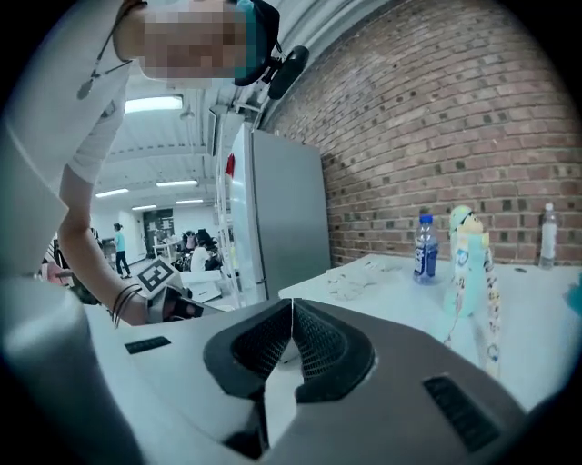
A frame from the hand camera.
estimated depth of the point at (363,278) = 34.5 centimeters
distance between the point at (353,182) and the point at (363,278) = 63.4 centimeters
the point at (225,224) / the point at (344,237) distance = 90.9 centimeters
the point at (353,182) range from camera = 77.5 centimeters
